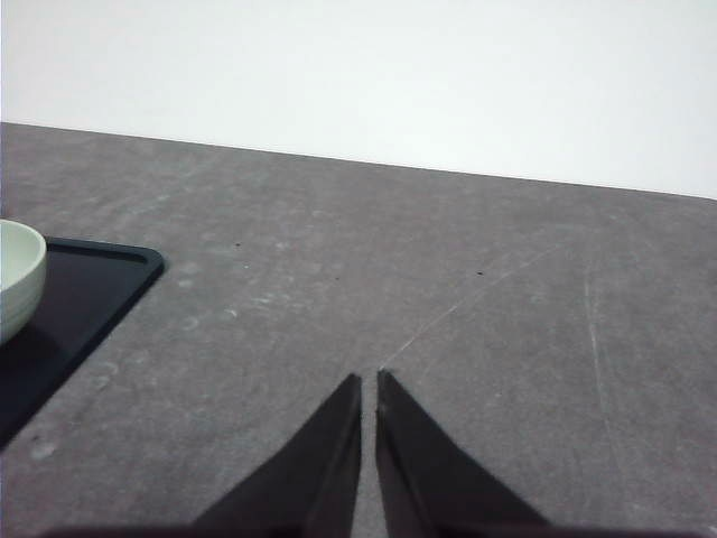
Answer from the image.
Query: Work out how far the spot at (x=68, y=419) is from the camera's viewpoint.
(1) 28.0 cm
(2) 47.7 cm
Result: 1
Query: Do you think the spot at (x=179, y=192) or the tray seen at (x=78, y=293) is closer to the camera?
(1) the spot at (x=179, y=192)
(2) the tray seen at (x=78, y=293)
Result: 2
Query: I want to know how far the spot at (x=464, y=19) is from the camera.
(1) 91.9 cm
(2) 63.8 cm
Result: 2
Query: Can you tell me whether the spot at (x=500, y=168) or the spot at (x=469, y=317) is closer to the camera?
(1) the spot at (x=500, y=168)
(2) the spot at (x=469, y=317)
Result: 2
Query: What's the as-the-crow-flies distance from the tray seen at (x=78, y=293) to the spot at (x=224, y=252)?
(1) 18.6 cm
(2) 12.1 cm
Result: 2
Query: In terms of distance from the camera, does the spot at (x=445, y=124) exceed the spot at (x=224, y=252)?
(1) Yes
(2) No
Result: 1
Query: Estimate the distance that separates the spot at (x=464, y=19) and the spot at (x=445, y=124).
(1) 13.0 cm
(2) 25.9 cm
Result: 1
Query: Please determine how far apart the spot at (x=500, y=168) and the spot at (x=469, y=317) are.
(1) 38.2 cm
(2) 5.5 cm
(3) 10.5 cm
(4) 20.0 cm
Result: 1
